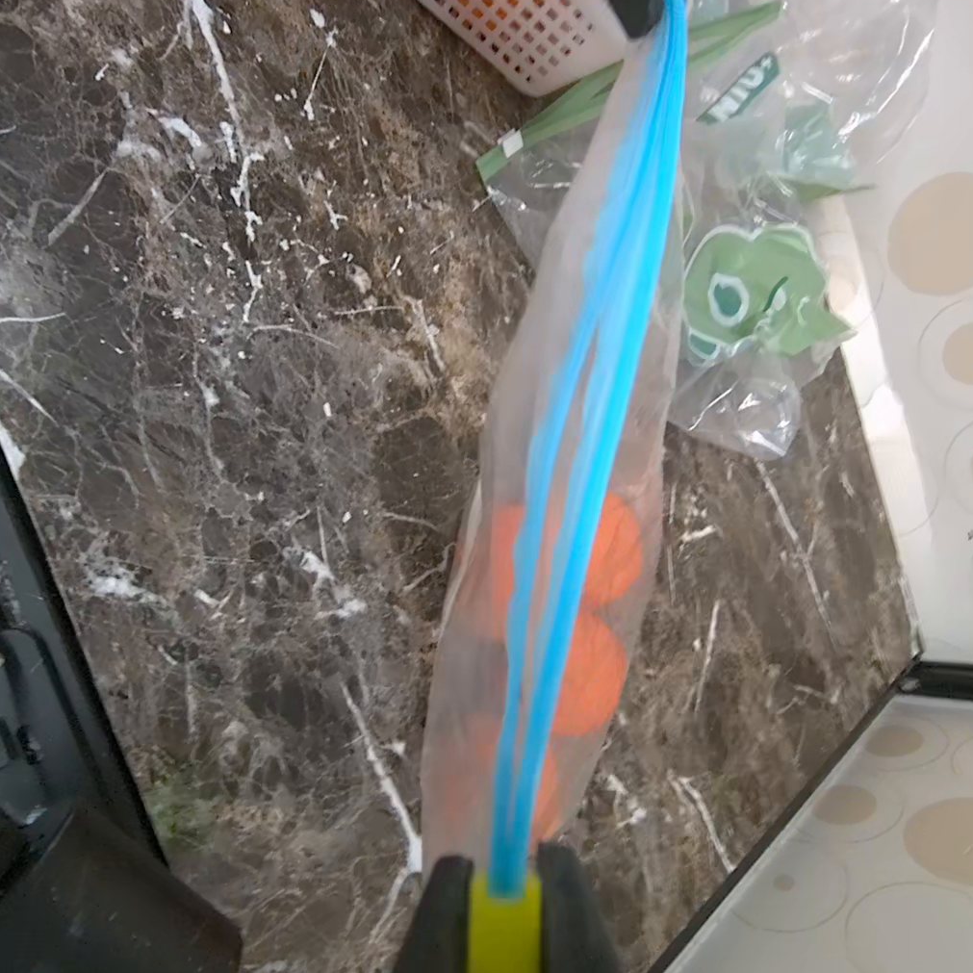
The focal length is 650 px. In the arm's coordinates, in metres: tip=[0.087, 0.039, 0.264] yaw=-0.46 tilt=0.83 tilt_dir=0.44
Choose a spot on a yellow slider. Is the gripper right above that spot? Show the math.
Yellow slider: pixel (503, 942)
Spot straight below the gripper: (204, 703)
Offset right in the image: about -0.009 m (as if seen from straight overhead; perspective puts the point's pixel right of the landing spot)
Offset up in the image: about 0.000 m
Image right, in the arm's axes = (cos(yaw), sin(yaw)) = (cos(-0.46), sin(-0.46)) = (0.896, -0.444)
Image up, in the arm's axes = (-sin(yaw), cos(yaw)) = (0.444, 0.896)
Move = offset right * image right + offset up * image up = -0.009 * (0.896, -0.444) + 0.000 * (0.444, 0.896) = (-0.008, 0.004) m
Goal = tip + move = (0.087, 0.039) + (-0.008, 0.004) = (0.079, 0.043) m
Length of the move = sqrt((-0.008)^2 + 0.004^2) = 0.009 m
Lined up (within 0.02 m)? 0.009 < 0.02, so yes
